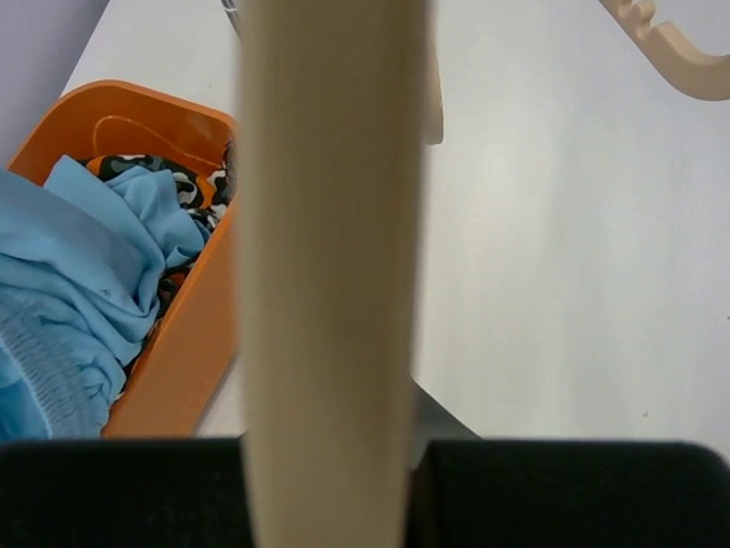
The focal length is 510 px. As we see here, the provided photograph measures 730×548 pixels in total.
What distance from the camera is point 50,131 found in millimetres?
539

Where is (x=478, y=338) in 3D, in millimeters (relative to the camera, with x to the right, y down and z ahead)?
(115, 65, 513)

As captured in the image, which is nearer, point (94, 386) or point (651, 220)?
point (94, 386)

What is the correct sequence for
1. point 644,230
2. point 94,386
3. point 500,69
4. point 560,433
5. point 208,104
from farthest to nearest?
point 208,104 > point 500,69 > point 644,230 > point 560,433 > point 94,386

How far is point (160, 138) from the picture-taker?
59.1 centimetres

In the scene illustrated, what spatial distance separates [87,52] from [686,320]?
915mm

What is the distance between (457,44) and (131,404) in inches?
22.03

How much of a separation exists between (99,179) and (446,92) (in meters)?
0.405

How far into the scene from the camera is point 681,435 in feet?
1.446

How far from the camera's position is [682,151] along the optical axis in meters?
0.534

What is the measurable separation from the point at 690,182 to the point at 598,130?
0.110 metres

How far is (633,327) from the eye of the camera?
0.482 meters

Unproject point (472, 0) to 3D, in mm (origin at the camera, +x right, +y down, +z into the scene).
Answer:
(141, -361, 674)

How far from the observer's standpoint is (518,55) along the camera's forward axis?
0.626 m

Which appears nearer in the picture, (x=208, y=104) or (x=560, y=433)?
(x=560, y=433)

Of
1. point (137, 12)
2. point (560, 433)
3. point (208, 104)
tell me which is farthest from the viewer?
point (137, 12)

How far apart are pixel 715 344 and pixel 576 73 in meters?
0.339

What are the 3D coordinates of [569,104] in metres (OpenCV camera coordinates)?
(0.236, -0.195, 0.585)

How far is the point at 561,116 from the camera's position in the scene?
1.909 feet

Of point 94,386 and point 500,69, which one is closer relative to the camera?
point 94,386

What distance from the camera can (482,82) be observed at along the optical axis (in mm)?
623

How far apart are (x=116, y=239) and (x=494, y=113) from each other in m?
0.434

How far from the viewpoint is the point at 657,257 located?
50.0 centimetres
